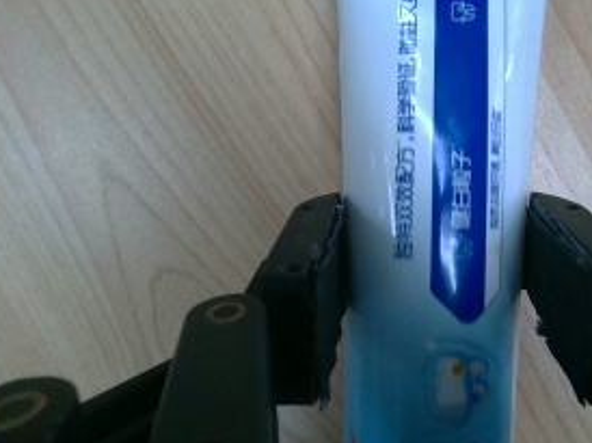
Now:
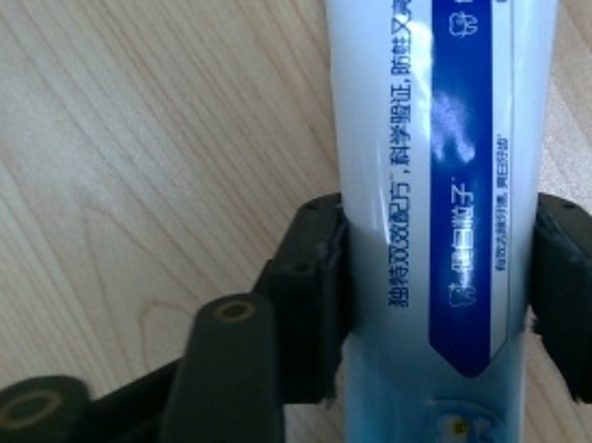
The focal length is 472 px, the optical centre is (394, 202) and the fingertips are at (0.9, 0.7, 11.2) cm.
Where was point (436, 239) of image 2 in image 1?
[438, 199]
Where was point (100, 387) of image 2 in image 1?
[103, 365]
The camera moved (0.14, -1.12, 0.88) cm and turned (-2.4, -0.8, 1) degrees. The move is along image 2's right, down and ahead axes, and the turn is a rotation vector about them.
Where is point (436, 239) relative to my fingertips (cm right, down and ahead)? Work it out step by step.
In image 1: (438, 199)
Lens distortion: small
With the camera's turn undone = (438, 199) rotated by (2.4, 0.8, -1) degrees = (444, 178)
Parallax in y = 178 − 239 = -61 px
Pixels from centre = 178 − 202 = -24 px
Depth = (focal length × move down − pixels from centre × move ahead) / parallax = (472 × (-1.12) − (-24) × 0.88) / (-61) = (-528.64 − (-21.12)) / (-61) = -507.52 / (-61) = 8.3 cm
Right of the camera = (x − centre x) × depth / focal length = (436 − 394) × 8.3 / 472 = 0.7 cm
Down from the camera = (y − centre y) × depth / focal length = (239 − 202) × 8.3 / 472 = 0.7 cm
From the fingertips = (right, down, depth) − fingertips = (0.7, 0.7, 8.3) − (0.9, 0.7, 11.2) = (-0.2, 0.0, -2.9) cm
Between the fingers? maybe
